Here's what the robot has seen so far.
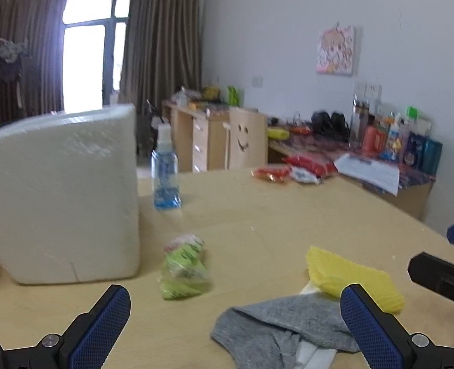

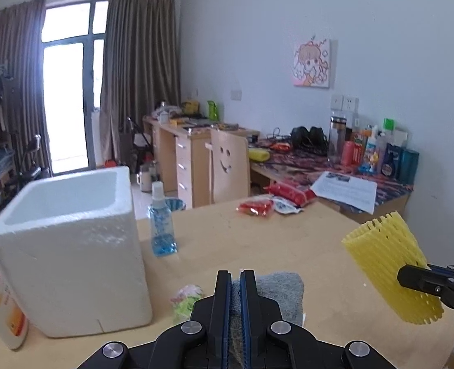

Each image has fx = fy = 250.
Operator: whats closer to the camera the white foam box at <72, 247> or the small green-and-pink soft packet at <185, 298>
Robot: The white foam box.
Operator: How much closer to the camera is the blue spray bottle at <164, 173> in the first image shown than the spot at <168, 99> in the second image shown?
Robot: 308.2 cm.
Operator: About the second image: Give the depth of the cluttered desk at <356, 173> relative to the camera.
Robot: 95.9 cm.
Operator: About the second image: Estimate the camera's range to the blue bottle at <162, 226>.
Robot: 41.0 cm.
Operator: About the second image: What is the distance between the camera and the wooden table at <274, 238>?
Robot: 49.0 cm.
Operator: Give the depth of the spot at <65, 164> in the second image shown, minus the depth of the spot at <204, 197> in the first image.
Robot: 274.6 cm.
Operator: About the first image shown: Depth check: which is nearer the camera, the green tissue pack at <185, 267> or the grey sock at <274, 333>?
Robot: The grey sock.
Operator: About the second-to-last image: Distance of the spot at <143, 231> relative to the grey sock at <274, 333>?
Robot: 22.3 cm.
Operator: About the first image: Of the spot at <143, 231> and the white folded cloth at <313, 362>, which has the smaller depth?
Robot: The white folded cloth at <313, 362>.
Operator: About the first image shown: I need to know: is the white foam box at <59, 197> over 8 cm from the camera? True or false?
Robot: True.
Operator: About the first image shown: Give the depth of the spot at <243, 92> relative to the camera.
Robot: 232.5 cm.
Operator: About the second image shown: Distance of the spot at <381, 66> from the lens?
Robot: 95.7 cm.
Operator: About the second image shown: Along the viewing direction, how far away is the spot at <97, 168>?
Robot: 340.4 cm.
